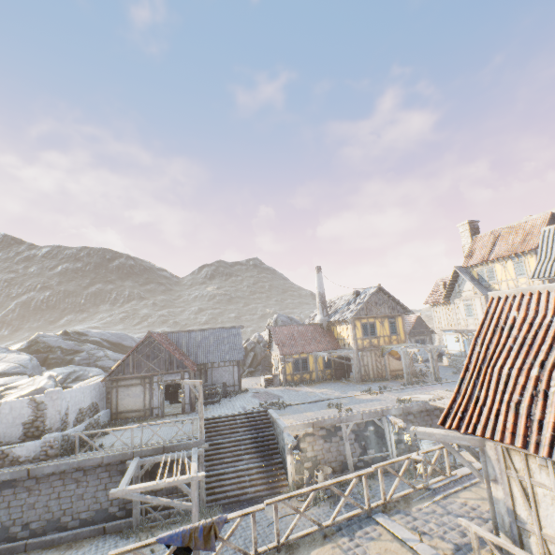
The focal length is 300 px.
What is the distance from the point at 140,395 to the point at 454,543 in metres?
19.5

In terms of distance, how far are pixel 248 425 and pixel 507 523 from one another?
1595 centimetres

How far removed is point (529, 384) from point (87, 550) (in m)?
17.7

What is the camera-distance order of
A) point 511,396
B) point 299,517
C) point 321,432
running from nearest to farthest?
point 511,396 → point 299,517 → point 321,432

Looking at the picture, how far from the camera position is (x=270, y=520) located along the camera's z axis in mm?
13933

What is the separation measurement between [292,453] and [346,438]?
3425 mm

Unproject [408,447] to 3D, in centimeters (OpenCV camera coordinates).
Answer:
(804, 1053, 1855)

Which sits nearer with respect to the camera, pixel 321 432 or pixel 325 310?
pixel 321 432

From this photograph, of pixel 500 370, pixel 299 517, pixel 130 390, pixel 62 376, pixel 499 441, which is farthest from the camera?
pixel 62 376

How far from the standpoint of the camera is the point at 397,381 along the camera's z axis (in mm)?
27163

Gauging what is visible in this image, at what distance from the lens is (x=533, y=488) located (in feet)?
18.4

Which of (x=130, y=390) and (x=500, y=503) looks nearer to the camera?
(x=500, y=503)

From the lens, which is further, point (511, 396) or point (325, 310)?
point (325, 310)

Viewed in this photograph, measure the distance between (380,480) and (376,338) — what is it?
69.2 ft

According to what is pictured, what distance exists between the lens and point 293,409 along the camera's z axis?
20.6 m

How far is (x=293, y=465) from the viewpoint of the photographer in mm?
16603

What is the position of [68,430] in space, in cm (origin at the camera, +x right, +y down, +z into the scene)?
(-1141, 838, 1609)

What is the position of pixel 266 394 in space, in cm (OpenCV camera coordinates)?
(-99, 1018, 2582)

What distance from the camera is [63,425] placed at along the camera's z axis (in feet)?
52.4

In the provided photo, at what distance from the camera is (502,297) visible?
8650mm

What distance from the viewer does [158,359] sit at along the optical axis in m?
21.4

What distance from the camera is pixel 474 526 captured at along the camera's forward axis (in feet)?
20.5

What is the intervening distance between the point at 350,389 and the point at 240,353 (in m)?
10.2
